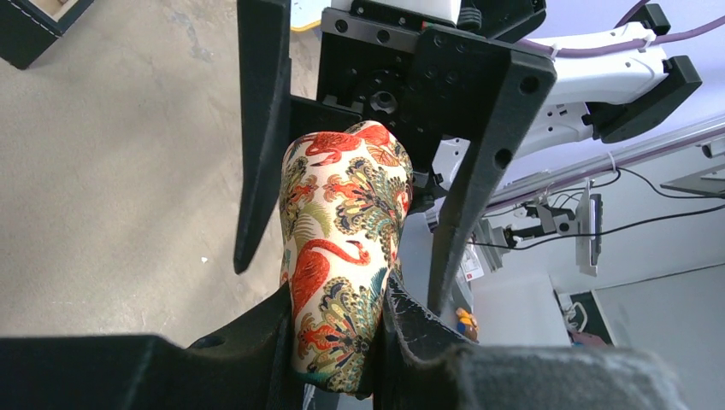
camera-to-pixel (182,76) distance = 14 inches
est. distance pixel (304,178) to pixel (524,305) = 141 inches
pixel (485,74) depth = 7 inches
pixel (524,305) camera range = 129 inches
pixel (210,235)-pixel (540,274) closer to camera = Pixel (210,235)
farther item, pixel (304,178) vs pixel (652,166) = Pixel (652,166)
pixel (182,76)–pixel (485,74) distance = 12 inches
